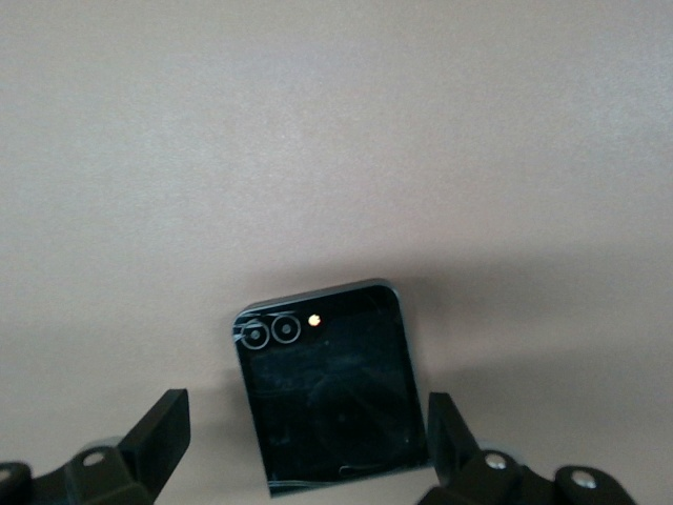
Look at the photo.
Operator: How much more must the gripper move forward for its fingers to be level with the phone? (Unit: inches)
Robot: 0.3 in or so.
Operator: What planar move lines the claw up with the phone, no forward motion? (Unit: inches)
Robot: Move 0.3 in to the right and 0.4 in up to align with the phone.
